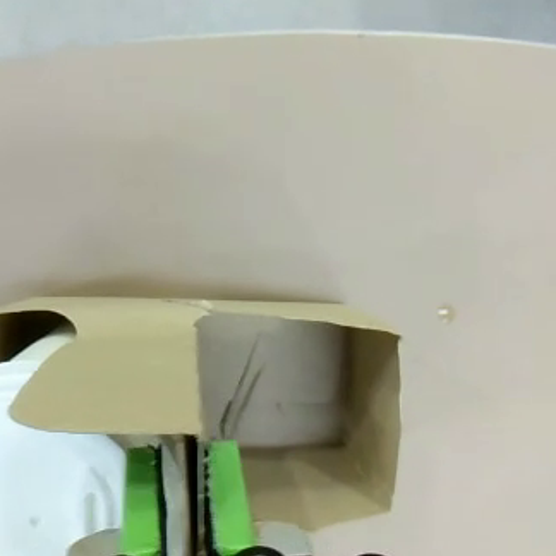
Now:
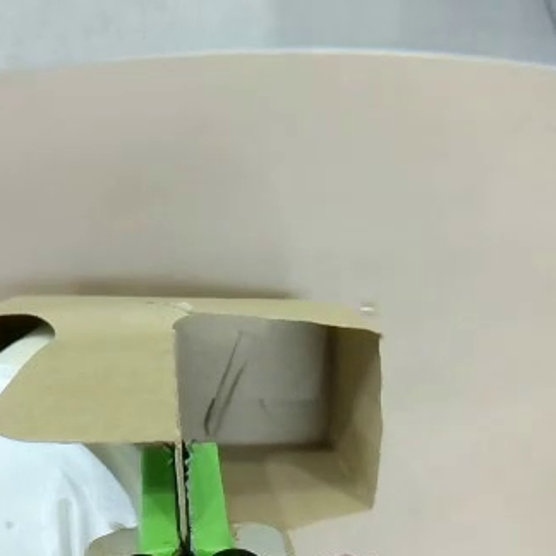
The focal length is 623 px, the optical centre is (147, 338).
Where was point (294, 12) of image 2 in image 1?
out of view
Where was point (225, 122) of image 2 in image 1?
[290, 115]
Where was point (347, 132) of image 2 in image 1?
[417, 128]
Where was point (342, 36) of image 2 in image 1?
[364, 15]
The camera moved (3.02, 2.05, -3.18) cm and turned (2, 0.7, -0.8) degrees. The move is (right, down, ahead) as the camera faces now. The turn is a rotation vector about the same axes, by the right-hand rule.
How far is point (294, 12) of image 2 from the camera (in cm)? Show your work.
Match in image 1: out of view, so can't triangulate
Depth: about 117.5 cm
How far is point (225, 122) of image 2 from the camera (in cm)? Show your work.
Match in image 1: (290, 115)
Lens distortion: too large to triangulate
Depth: about 36.9 cm
